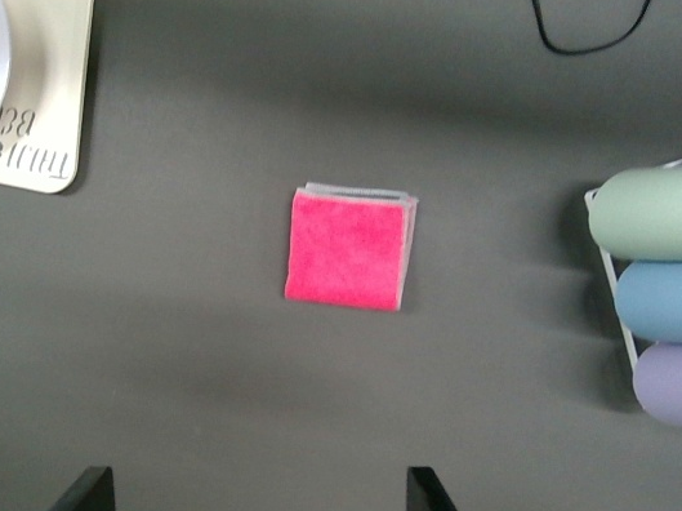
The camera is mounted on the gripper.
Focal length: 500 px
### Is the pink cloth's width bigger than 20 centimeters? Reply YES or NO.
NO.

